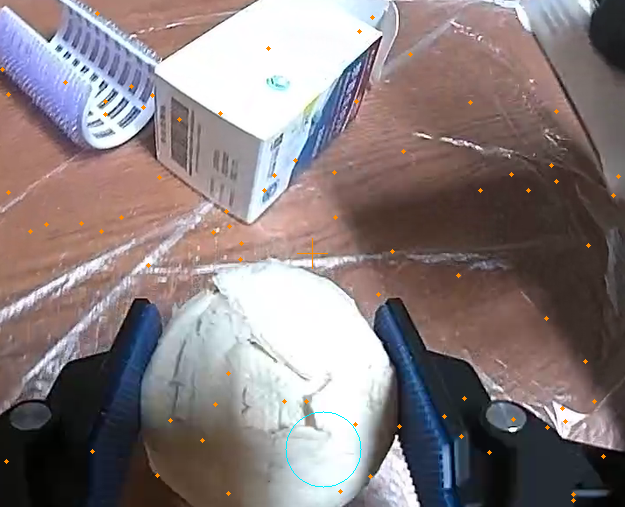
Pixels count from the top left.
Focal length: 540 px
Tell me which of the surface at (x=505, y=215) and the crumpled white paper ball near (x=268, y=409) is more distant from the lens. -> surface at (x=505, y=215)
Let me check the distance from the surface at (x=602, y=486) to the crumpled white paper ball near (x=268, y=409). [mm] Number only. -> 59
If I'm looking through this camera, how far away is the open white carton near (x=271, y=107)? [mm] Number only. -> 157
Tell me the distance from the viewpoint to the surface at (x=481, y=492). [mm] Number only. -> 72
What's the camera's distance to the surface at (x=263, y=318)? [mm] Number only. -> 103
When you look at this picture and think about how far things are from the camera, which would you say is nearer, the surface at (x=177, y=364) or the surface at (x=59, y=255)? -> surface at (x=177, y=364)
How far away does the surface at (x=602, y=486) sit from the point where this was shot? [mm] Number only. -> 70
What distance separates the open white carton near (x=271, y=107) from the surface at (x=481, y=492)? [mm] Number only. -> 122
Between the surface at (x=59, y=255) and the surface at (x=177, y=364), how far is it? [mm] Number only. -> 89
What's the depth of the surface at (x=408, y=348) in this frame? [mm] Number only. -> 102
